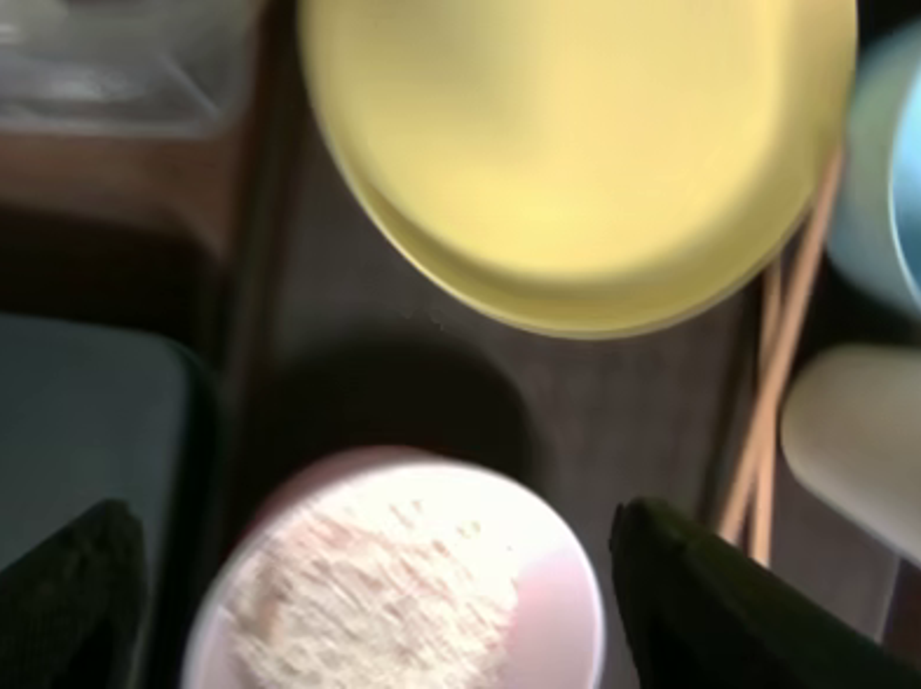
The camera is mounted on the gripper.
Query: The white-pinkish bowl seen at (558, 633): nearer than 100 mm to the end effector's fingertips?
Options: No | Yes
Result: No
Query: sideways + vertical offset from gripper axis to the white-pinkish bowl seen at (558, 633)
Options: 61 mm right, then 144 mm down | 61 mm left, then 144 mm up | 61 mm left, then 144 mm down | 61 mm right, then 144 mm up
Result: 61 mm right, then 144 mm down
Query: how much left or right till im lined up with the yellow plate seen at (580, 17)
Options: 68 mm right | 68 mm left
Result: 68 mm right
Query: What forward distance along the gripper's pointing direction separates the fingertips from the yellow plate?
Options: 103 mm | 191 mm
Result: 191 mm
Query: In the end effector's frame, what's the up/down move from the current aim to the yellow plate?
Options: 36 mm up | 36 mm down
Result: 36 mm up
